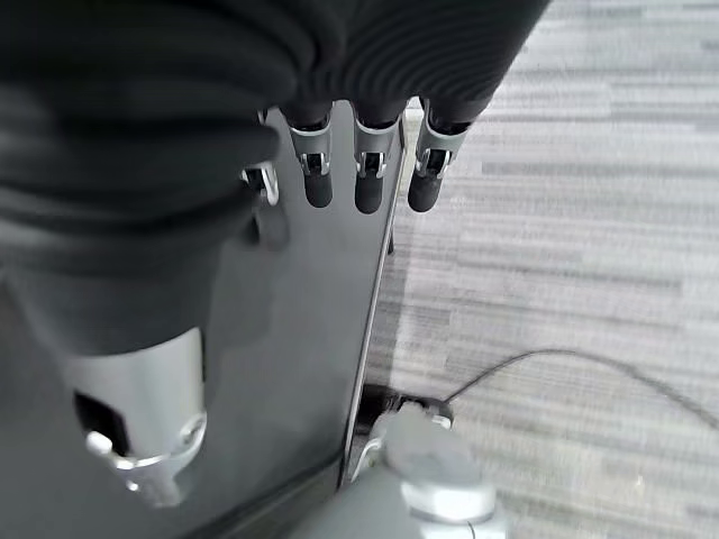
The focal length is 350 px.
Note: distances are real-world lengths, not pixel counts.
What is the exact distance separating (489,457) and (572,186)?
48.6 centimetres

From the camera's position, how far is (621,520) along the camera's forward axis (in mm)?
474

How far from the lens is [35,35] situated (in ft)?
0.13

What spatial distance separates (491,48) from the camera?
0.249ft

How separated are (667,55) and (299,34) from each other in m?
0.97

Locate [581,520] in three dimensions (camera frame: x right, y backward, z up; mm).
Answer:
(325, -483, -319)

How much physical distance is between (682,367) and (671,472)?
0.15m

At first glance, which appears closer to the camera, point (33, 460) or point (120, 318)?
point (120, 318)

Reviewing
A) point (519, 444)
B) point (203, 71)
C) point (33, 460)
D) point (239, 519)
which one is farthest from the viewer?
point (519, 444)

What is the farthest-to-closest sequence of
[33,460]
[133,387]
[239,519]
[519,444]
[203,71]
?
[519,444]
[239,519]
[33,460]
[133,387]
[203,71]

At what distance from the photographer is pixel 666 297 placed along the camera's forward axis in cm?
54.8

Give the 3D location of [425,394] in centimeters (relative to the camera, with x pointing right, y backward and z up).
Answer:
(13.4, -57.8, -17.6)

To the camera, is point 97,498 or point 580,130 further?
point 580,130

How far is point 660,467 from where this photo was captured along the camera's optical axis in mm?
483

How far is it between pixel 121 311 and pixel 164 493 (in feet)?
0.25

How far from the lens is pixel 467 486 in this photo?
0.23m

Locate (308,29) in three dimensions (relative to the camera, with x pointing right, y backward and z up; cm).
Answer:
(-0.6, -6.2, 4.5)

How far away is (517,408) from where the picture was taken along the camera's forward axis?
54.3cm

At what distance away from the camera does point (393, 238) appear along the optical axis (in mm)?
678

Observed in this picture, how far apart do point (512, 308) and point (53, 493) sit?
611 millimetres

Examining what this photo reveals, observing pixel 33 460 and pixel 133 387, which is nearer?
pixel 133 387

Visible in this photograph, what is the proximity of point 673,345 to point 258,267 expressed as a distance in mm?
638

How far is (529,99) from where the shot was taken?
710mm
